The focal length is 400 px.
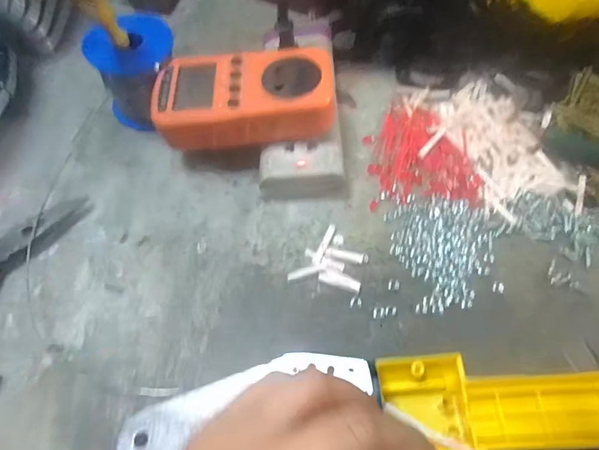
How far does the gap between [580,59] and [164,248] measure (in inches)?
15.88

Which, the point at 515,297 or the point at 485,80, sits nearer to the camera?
the point at 515,297

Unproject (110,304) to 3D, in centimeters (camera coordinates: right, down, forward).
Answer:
(-12.5, 5.3, 26.7)

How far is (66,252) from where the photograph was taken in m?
0.284

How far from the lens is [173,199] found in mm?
308

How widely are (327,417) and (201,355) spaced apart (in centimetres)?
14.1

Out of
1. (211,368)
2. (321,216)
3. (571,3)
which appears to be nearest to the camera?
(211,368)

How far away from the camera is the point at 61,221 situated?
0.951 feet

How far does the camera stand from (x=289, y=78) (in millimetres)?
284

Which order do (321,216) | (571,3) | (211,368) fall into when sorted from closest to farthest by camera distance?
(211,368)
(321,216)
(571,3)

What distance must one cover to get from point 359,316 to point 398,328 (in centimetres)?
2.6

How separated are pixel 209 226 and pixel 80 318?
4.05 inches

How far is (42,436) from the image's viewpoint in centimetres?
22.7

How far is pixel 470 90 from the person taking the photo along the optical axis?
363 millimetres

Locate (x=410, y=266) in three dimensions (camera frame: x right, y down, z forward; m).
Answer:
(0.078, 0.029, 0.281)

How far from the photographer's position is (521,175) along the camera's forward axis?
1.028 feet

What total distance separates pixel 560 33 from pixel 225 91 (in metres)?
0.322

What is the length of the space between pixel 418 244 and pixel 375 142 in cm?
9.7

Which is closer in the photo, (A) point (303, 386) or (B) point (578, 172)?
(A) point (303, 386)

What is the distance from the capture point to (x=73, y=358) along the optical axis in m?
0.250

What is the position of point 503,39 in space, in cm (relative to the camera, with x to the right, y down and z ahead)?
(19.2, -17.4, 37.9)

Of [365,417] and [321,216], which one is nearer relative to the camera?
[365,417]

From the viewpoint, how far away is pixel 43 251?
0.922 ft
